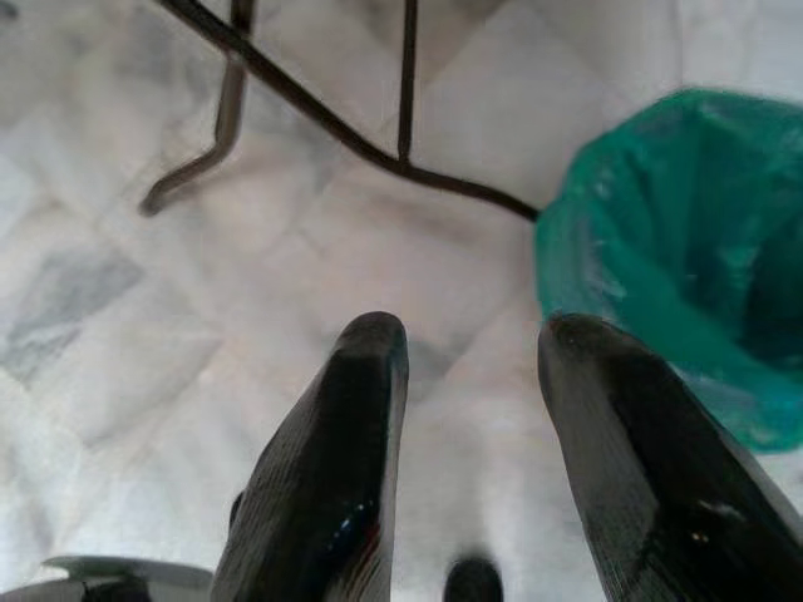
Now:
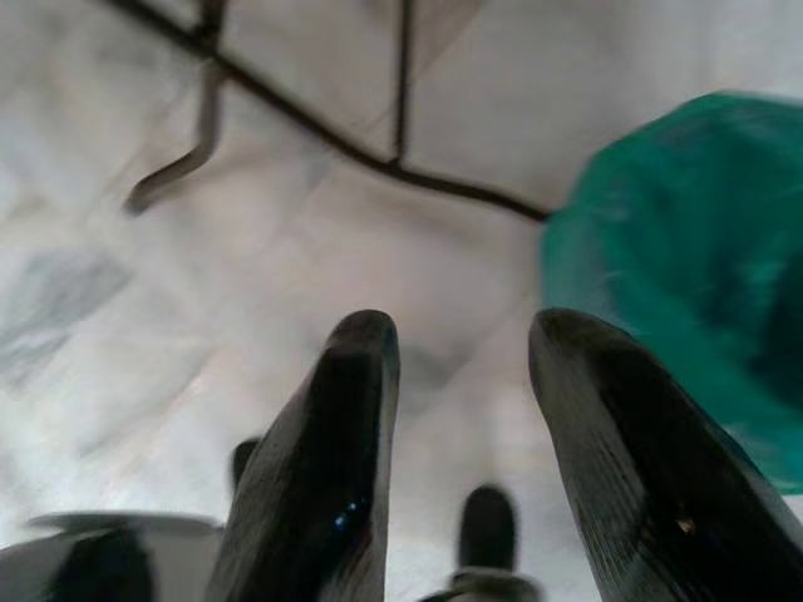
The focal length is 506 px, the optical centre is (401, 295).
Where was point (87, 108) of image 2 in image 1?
[105, 118]
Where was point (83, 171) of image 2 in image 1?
[99, 175]
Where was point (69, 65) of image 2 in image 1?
[90, 79]
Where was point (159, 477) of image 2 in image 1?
[166, 465]
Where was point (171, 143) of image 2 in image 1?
[186, 147]
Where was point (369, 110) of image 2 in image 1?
[373, 122]
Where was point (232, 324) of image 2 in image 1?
[241, 317]
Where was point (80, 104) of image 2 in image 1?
[99, 114]
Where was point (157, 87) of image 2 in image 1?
[173, 99]
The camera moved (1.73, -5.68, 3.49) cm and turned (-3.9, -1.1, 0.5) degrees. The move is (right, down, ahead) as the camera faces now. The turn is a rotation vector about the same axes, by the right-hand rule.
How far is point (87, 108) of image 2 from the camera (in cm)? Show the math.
In image 1: (105, 118)
Lens distortion: small
Without the rotation = (105, 118) rotated by (3.9, 1.1, -0.5) degrees = (109, 83)
Parallax in y = 83 - 108 = -25 px
Pixels from centre = 83 - 295 = -212 px
Depth = (focal length * move down - pixels from centre * move ahead) / parallax = (506 * (-5.68) - (-212) * 3.49) / (-25) = (-2874.08 - (-739.88)) / (-25) = -2134.2 / (-25) = 85.4 cm
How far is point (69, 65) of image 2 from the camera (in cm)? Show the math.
In image 1: (90, 79)
Lens distortion: small
Without the rotation = (90, 79) rotated by (3.9, 1.1, -0.5) degrees = (92, 43)
Parallax in x = 92 - 69 = 23 px
Pixels from centre = 92 - 401 = -309 px
Depth = (focal length * move right - pixels from centre * move ahead) / parallax = (506 * 1.73 - (-309) * 3.49) / 23 = (875.38 - (-1078.41)) / 23 = 1953.79 / 23 = 84.9 cm
